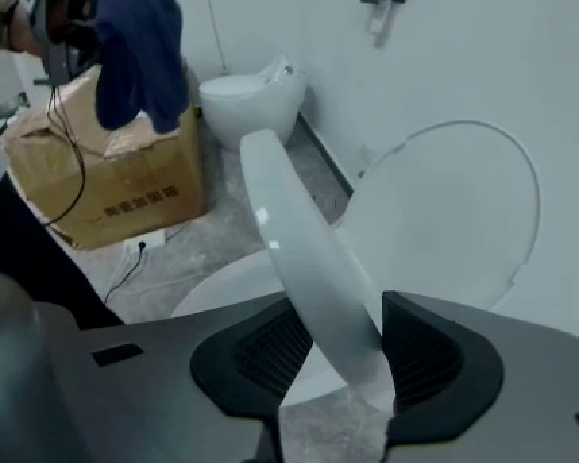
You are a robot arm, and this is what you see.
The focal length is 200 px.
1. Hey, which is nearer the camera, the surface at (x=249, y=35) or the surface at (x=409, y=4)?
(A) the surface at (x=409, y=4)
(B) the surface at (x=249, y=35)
(A)
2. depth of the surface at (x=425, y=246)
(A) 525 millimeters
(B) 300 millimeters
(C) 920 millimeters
(B)
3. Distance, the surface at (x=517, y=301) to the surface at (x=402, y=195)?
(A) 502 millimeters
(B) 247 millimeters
(A)
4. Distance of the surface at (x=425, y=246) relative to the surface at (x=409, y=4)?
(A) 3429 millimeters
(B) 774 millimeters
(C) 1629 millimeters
(B)
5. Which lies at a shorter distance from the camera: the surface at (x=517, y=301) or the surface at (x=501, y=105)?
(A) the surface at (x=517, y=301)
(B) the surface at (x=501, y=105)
(B)
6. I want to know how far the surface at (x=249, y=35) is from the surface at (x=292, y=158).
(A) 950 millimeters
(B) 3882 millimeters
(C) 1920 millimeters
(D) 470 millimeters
(A)
